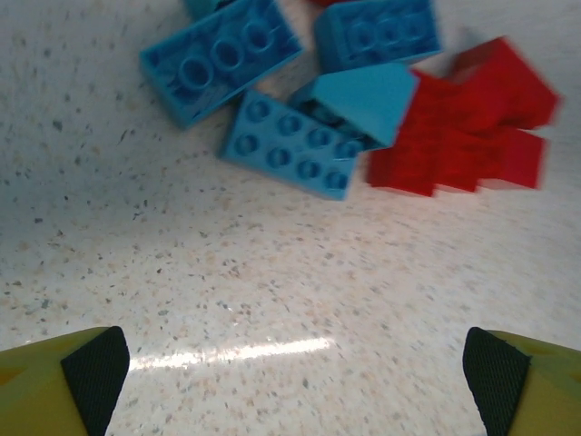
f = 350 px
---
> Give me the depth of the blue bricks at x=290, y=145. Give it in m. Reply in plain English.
The camera's distance to the blue bricks at x=290, y=145 comes out to 0.164 m.
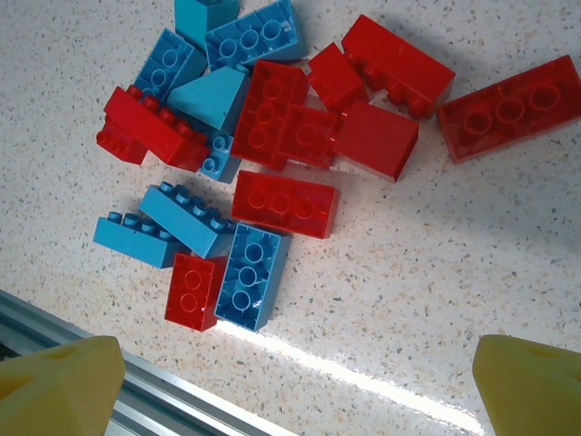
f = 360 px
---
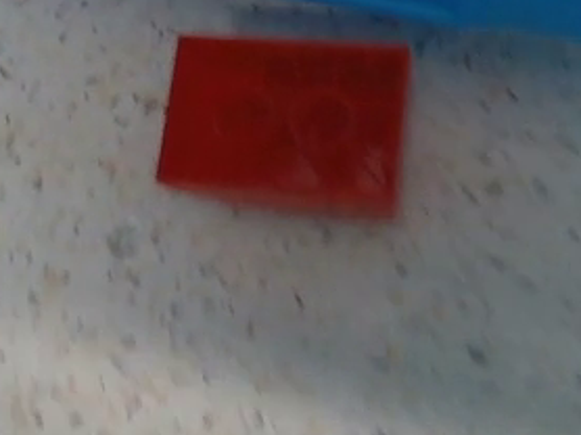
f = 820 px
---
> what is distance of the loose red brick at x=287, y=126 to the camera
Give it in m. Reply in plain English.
From the lens, the loose red brick at x=287, y=126 is about 0.162 m away.
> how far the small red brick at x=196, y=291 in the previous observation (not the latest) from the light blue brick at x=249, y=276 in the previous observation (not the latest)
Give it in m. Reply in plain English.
Straight-line distance, the small red brick at x=196, y=291 in the previous observation (not the latest) to the light blue brick at x=249, y=276 in the previous observation (not the latest): 0.039 m.
